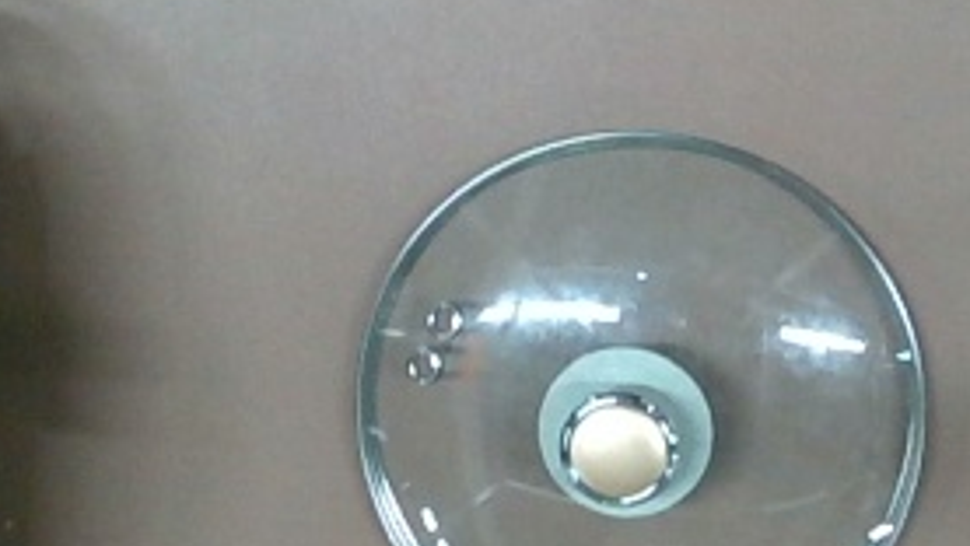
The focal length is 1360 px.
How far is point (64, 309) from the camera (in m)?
0.603
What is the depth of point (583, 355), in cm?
57.7
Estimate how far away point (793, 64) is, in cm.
55.4
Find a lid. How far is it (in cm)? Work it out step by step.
Pixel: (646, 390)
Endpoints: (358, 409), (926, 409)
Span in the image = 926 - 358 = 568 px
Actual span: about 24.1 cm
Depth = focal length * actual span / span in the image = 1360 * 24.1 / 568 = 57.7 cm
